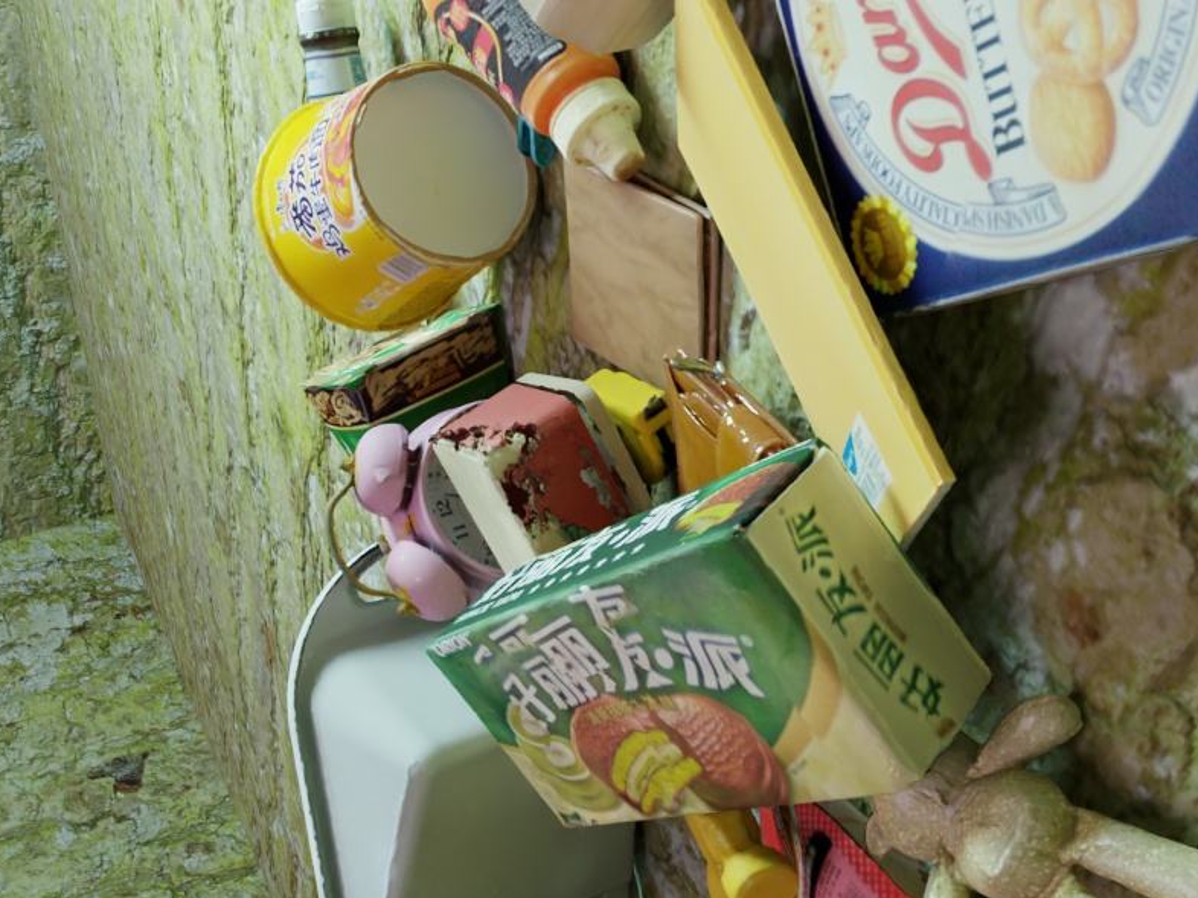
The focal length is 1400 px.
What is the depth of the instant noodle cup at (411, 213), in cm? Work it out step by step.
Opposite edges: (268, 255), (525, 155)
True size ≈ 15.1 cm
Size in pixels = √((525 - 268)² + (255 - 155)²) = 276 px
Distance from the camera = focal length · true size / size in pixels = 1400 · 15.1 / 276 = 76.6 cm
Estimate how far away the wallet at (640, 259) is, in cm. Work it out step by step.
Opposite edges: (646, 182), (657, 387)
True size ≈ 9.8 cm
Size in pixels = √((657 - 646)² + (387 - 182)²) = 205 px
Distance from the camera = focal length · true size / size in pixels = 1400 · 9.8 / 205 = 66.9 cm
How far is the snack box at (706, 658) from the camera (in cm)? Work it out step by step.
Opposite edges: (508, 758), (921, 578)
True size ≈ 18.5 cm
Size in pixels = √((921 - 508)² + (758 - 578)²) = 451 px
Distance from the camera = focal length · true size / size in pixels = 1400 · 18.5 / 451 = 57.4 cm
